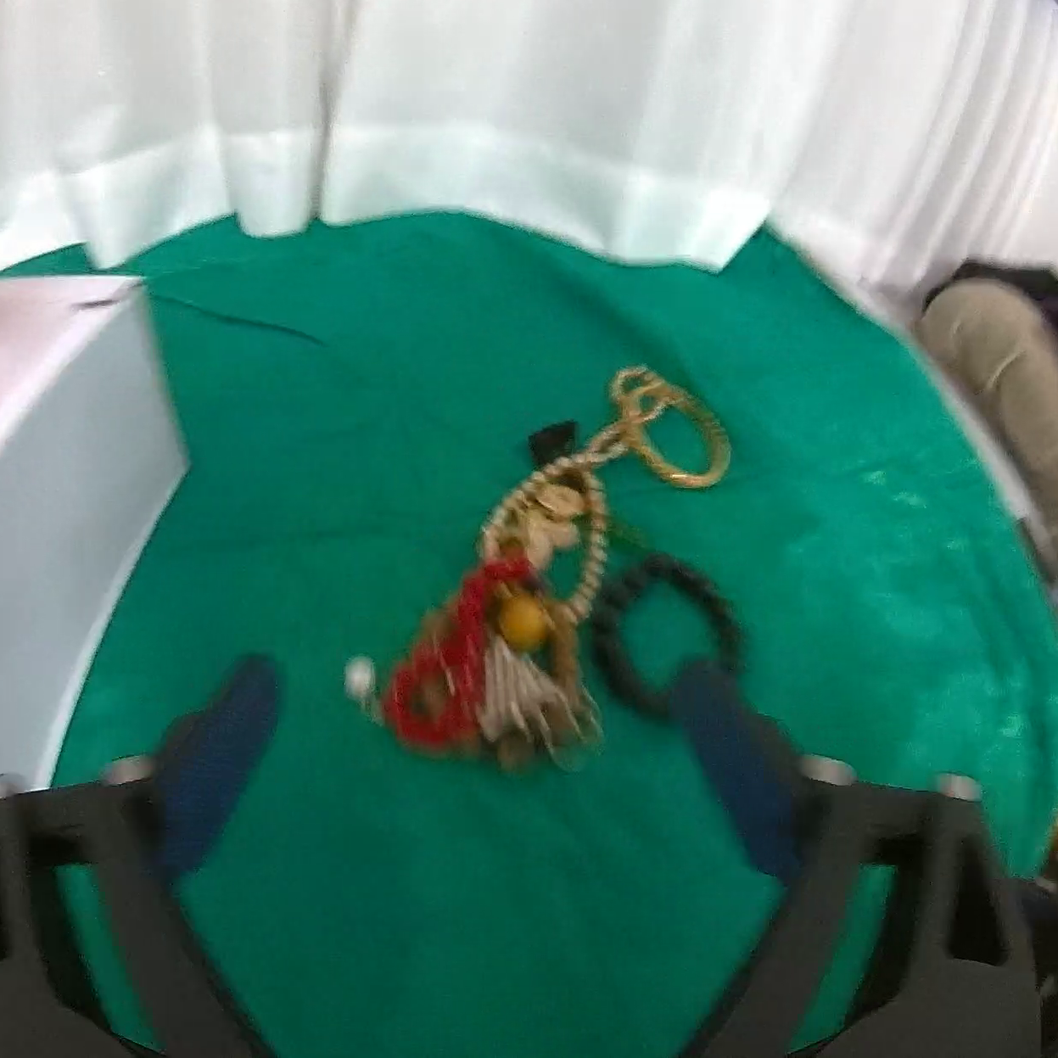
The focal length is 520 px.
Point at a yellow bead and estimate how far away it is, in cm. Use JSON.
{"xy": [523, 623], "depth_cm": 19.4}
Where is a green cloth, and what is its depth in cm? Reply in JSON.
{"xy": [382, 903], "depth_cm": 13.7}
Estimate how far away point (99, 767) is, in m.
0.140
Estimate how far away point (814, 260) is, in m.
0.606
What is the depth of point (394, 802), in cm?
16.0
